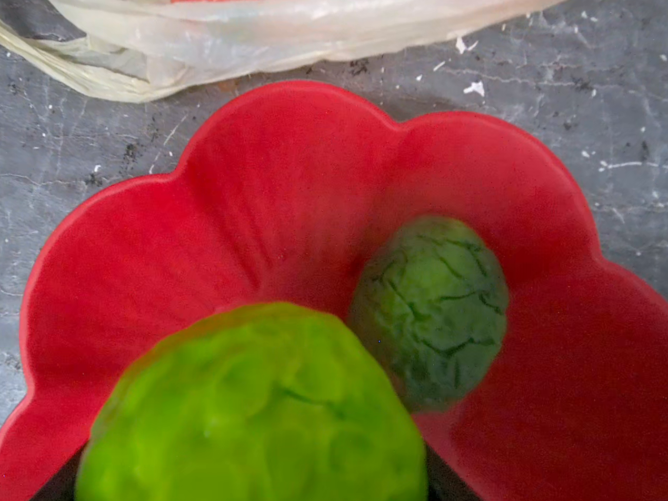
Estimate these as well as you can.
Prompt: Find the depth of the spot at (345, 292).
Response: About 0.183 m.

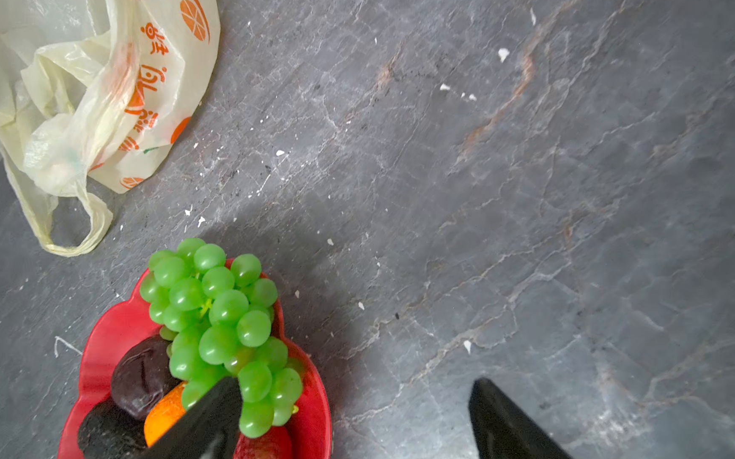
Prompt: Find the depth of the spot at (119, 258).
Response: About 0.333 m.

